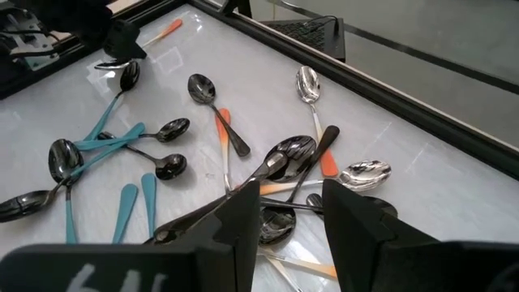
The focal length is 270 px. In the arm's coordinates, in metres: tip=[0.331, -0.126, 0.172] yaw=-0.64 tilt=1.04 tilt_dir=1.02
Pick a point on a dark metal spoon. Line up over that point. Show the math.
Dark metal spoon: at (170, 165)
Going straight down, the gripper lands at: (302, 282)
Error right in the image ≈ -0.144 m
Error up in the image ≈ 0.127 m
Image right, in the arm's axes = (cos(yaw), sin(yaw)) = (cos(-0.64), sin(-0.64)) = (0.802, -0.597)
Image up, in the arm's axes = (-sin(yaw), cos(yaw)) = (0.597, 0.802)
Move = error right · image right + error up · image up = -0.144 · (0.802, -0.597) + 0.127 · (0.597, 0.802) = (-0.040, 0.188) m
New position = tip + move = (0.331, -0.126) + (-0.040, 0.188) = (0.291, 0.062) m
Length of the move = √((-0.040)² + 0.188²) = 0.192 m
Lined up to begin with (within 0.02 m)? 0.192 ≥ 0.02, so no
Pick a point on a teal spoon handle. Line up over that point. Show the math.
Teal spoon handle: at (148, 182)
Going straight down, the gripper lands at: (302, 282)
Error right in the image ≈ -0.177 m
Error up in the image ≈ 0.116 m
Image right, in the arm's axes = (cos(yaw), sin(yaw)) = (cos(-0.64), sin(-0.64)) = (0.802, -0.597)
Image up, in the arm's axes = (-sin(yaw), cos(yaw)) = (0.597, 0.802)
Move = error right · image right + error up · image up = -0.177 · (0.802, -0.597) + 0.116 · (0.597, 0.802) = (-0.073, 0.199) m
New position = tip + move = (0.331, -0.126) + (-0.073, 0.199) = (0.258, 0.073) m
Length of the move = √((-0.073)² + 0.199²) = 0.212 m
Lined up to begin with (within 0.02 m)? 0.212 ≥ 0.02, so no
